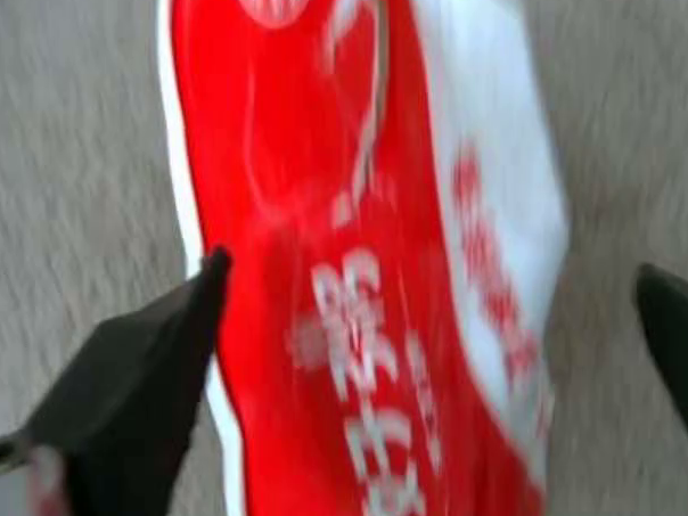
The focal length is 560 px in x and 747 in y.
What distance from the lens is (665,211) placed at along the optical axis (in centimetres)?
13.7

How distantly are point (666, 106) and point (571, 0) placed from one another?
33 mm

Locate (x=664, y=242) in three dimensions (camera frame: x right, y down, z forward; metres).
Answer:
(0.082, -0.003, 0.136)

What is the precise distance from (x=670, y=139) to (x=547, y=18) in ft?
0.131

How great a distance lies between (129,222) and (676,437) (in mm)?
151

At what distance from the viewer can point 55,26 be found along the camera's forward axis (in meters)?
0.174

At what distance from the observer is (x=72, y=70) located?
0.172m

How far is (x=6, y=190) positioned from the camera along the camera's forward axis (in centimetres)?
17.0

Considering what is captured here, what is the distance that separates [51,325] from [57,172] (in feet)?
0.107

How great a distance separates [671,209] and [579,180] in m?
0.024

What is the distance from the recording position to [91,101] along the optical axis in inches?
6.66

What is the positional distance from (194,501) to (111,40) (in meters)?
0.101

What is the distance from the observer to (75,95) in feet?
0.559

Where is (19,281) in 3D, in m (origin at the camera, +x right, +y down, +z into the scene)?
(-0.091, 0.005, 0.166)

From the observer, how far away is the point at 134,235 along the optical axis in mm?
162

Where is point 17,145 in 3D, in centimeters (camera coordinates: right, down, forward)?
(-9.3, -2.4, 17.2)

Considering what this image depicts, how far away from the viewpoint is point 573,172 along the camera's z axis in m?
0.142

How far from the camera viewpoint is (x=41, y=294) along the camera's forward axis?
0.165 meters
